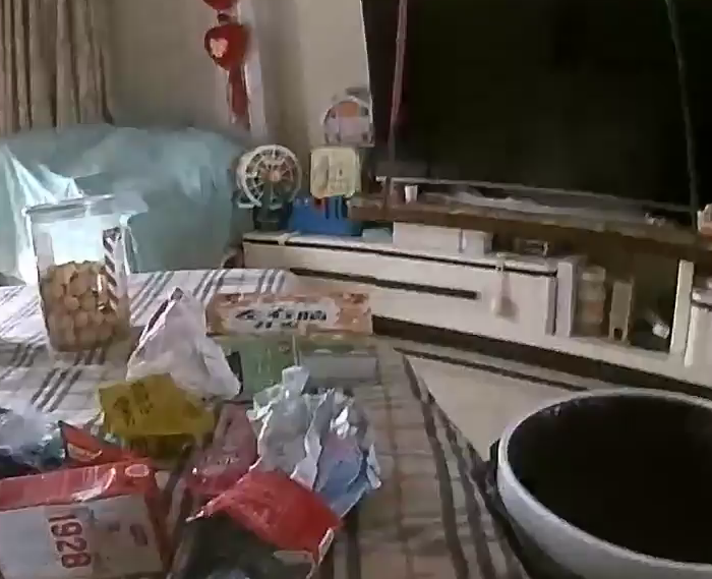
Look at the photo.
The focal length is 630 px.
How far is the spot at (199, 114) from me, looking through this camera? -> approximately 2.49 meters
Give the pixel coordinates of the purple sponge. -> I don't see any purple sponge in this image.
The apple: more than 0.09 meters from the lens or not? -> No apple in view, so I can't say.
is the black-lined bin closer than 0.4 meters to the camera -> yes
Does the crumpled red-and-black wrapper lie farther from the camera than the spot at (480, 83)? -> no
